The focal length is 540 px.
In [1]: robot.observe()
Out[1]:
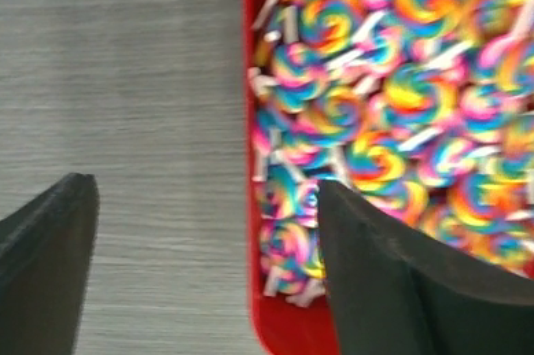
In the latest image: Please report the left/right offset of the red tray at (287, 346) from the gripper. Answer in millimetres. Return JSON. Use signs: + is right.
{"right_mm": 32}

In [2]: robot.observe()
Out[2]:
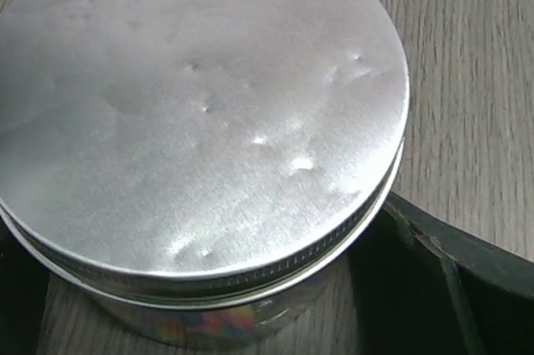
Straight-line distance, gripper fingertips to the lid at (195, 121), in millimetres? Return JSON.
{"value_mm": 60}

